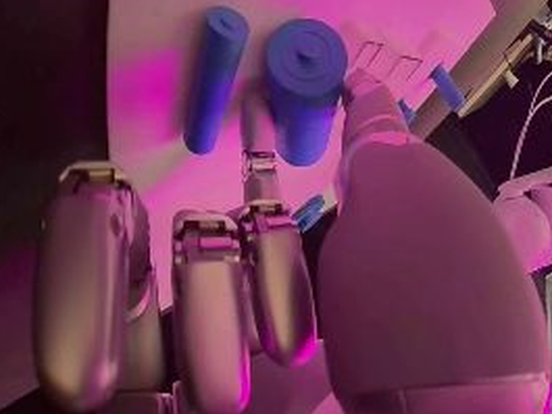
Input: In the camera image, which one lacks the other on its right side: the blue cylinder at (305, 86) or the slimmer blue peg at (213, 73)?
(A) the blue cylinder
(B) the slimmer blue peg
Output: (A) the blue cylinder
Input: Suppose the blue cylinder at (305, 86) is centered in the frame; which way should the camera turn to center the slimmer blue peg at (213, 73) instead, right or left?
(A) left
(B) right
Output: (A) left
